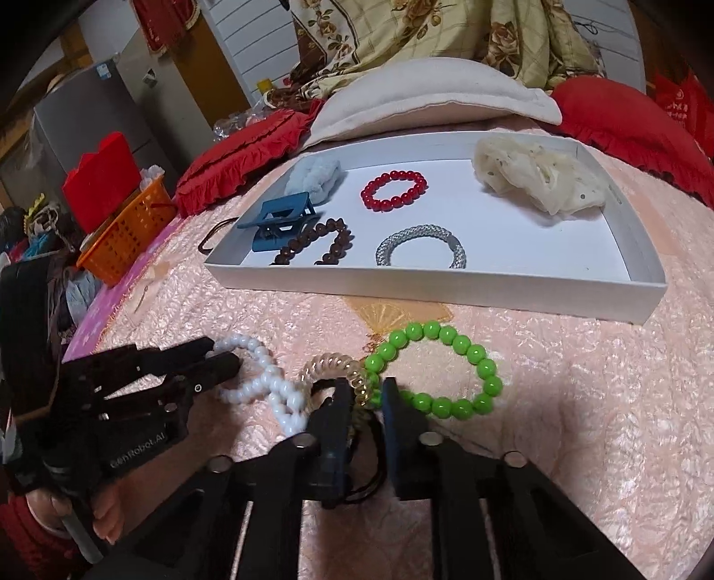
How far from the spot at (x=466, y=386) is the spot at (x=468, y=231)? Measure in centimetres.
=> ~11.1 cm
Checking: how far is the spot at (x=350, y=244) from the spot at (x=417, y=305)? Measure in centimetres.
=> ~8.3 cm
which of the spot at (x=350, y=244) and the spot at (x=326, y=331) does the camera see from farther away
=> The spot at (x=350, y=244)
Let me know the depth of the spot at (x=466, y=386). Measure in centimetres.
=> ~12.0 cm
